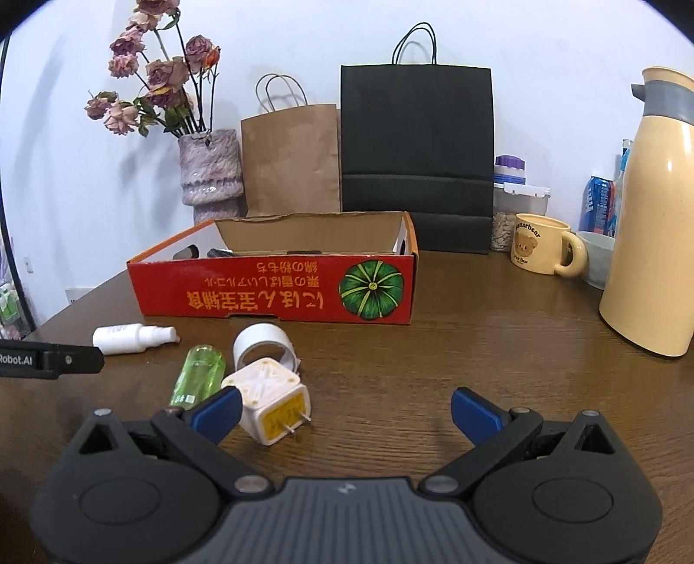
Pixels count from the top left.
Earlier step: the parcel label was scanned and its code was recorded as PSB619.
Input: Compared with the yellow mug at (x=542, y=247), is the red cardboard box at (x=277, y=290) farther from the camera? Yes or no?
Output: No
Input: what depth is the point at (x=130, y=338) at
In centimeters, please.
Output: 26.2 centimetres
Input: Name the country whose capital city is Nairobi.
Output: Nairobi is the capital of Kenya.
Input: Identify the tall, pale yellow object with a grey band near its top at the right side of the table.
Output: It is a large jug, which looks like a thermos.
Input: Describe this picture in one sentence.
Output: A black gripper with blue pads faces a dark wooden table holding a red cardboard box, small items such as a plug adapter and a tape roll, paper bags, a vase of flowers, a mug and a large jug.
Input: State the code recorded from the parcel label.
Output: PSB619
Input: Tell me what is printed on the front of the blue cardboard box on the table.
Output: The box is red, with yellow writing and a round green picture.
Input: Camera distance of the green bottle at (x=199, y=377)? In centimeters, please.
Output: 20.0 centimetres
